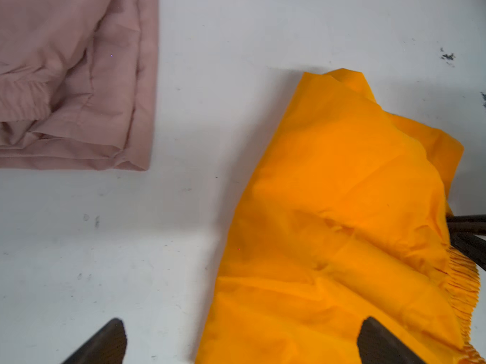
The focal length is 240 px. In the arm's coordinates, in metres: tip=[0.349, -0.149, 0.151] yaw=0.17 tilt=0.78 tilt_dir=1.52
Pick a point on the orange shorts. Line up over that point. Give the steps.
Orange shorts: at (326, 224)
Spot straight below the gripper: (207, 296)
Offset right in the image ~ 0.105 m
Offset up in the image ~ 0.059 m
Image right, in the arm's axes = (cos(yaw), sin(yaw)) = (cos(0.17), sin(0.17)) = (0.986, 0.169)
Image up, in the arm's axes = (-sin(yaw), cos(yaw)) = (-0.169, 0.986)
Move = offset right * image right + offset up * image up = 0.105 * (0.986, 0.169) + 0.059 * (-0.169, 0.986) = (0.094, 0.076) m
New position = tip + move = (0.349, -0.149) + (0.094, 0.076) = (0.443, -0.073) m
Length of the move = sqrt(0.094**2 + 0.076**2) = 0.121 m
Lined up before moving (within 0.02 m)? 0.121 >= 0.02, so no
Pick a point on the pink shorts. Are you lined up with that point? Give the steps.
Pink shorts: at (11, 76)
Spot straight below the gripper: (207, 296)
Offset right in the image ~ -0.161 m
Offset up in the image ~ 0.159 m
Image right, in the arm's axes = (cos(yaw), sin(yaw)) = (cos(0.17), sin(0.17)) = (0.986, 0.169)
Image up, in the arm's axes = (-sin(yaw), cos(yaw)) = (-0.169, 0.986)
Move = offset right * image right + offset up * image up = -0.161 * (0.986, 0.169) + 0.159 * (-0.169, 0.986) = (-0.186, 0.130) m
New position = tip + move = (0.349, -0.149) + (-0.186, 0.130) = (0.163, -0.019) m
Length of the move = sqrt((-0.186)**2 + 0.130**2) = 0.227 m
Lined up (within 0.02 m)? 0.227 >= 0.02, so no
